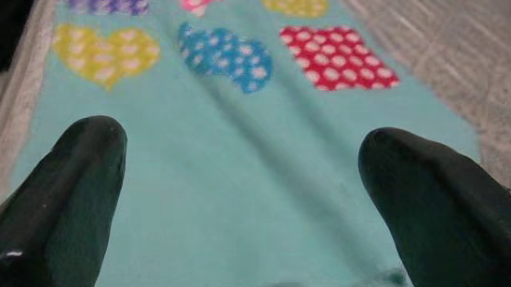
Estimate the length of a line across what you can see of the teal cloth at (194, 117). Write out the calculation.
Actual size ≈ 45.1 cm
Endpoints: (32, 120), (451, 113)
Size in the image = √((451 − 32)² + (120 − 113)²) = 419 px
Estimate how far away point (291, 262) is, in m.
0.261
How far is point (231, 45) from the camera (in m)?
0.477
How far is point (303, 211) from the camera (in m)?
0.296
